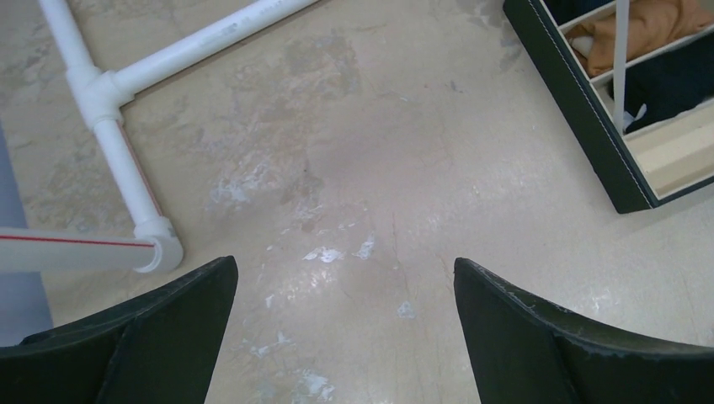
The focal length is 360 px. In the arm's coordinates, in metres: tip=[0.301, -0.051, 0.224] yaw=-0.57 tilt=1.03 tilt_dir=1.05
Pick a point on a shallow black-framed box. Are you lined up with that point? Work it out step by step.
Shallow black-framed box: at (675, 167)
Spot straight below the gripper: (371, 269)
Error right in the picture: about 0.300 m
Error up in the picture: about 0.099 m
Picture right, in the arm's axes = (cos(yaw), sin(yaw)) = (cos(-0.57), sin(-0.57)) = (0.842, -0.540)
Picture up, in the arm's axes = (-sin(yaw), cos(yaw)) = (0.540, 0.842)
Move = error right * picture right + error up * picture up = 0.300 * (0.842, -0.540) + 0.099 * (0.540, 0.842) = (0.306, -0.079) m
Target = tip + move = (0.301, -0.051) + (0.306, -0.079) = (0.607, -0.130) m
Distance to move = sqrt(0.306^2 + (-0.079)^2) = 0.316 m
Lined up (within 0.02 m)? 0.316 >= 0.02, so no
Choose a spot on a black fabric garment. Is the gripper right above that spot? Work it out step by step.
Black fabric garment: at (670, 80)
Spot straight below the gripper: (371, 269)
Error right in the picture: about 0.268 m
Error up in the picture: about 0.164 m
Picture right, in the arm's axes = (cos(yaw), sin(yaw)) = (cos(-0.57), sin(-0.57)) = (0.842, -0.540)
Picture up, in the arm's axes = (-sin(yaw), cos(yaw)) = (0.540, 0.842)
Move = error right * picture right + error up * picture up = 0.268 * (0.842, -0.540) + 0.164 * (0.540, 0.842) = (0.314, -0.007) m
Target = tip + move = (0.301, -0.051) + (0.314, -0.007) = (0.615, -0.058) m
Distance to move = sqrt(0.314^2 + (-0.007)^2) = 0.314 m
Lined up (within 0.02 m)? 0.314 >= 0.02, so no
